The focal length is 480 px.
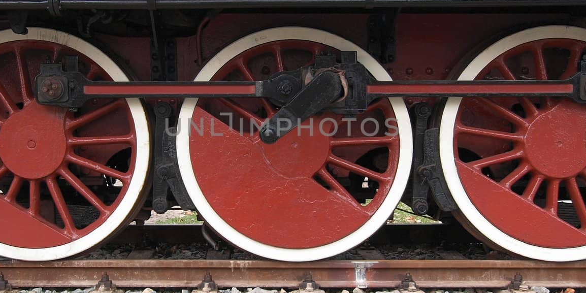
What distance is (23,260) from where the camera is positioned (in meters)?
2.76

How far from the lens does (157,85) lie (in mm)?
2596

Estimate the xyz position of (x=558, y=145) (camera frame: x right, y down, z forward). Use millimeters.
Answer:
(1498, -5, 2768)

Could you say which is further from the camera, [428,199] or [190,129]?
[428,199]

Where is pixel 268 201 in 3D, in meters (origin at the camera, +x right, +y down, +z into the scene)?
(-0.14, 0.31, 2.74)

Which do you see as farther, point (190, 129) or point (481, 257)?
point (481, 257)

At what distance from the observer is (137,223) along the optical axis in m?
3.33

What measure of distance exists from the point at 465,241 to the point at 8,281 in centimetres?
299

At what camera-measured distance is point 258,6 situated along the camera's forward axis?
2.33 meters

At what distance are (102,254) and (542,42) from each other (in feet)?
9.98

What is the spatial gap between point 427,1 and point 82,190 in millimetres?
2163

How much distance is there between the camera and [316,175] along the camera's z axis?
3.08m

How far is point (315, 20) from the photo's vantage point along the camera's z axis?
9.43 ft

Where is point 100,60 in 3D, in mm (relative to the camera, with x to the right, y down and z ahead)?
(-1103, -491, 2713)

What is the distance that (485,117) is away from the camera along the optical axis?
3065 millimetres

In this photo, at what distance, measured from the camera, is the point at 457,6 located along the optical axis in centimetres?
236

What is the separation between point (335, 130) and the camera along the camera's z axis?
2.79 m

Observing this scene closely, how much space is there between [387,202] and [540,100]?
3.79ft

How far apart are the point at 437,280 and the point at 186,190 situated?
5.01 feet

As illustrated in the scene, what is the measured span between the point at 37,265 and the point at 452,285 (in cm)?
237
